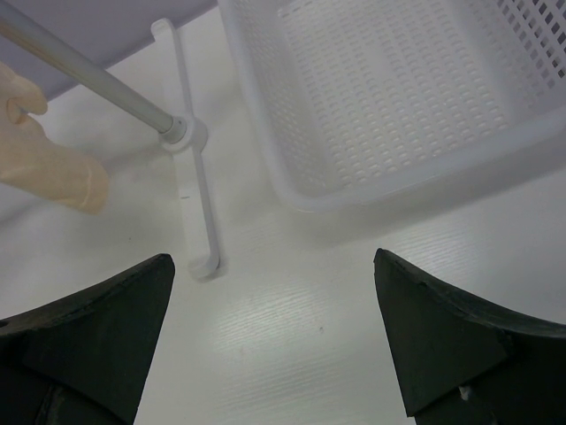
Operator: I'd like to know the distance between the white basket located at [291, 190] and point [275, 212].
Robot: 117 millimeters or so.
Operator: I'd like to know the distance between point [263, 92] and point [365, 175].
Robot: 136 millimeters or so.
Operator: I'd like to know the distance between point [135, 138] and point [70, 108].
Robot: 156 millimeters or so.
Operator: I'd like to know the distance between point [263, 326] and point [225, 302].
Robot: 53 millimeters or so.
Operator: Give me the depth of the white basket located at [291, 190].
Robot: Roughly 280 millimeters from the viewpoint.
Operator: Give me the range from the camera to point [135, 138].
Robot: Close to 489 millimeters.
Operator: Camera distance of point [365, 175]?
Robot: Depth: 369 millimeters.
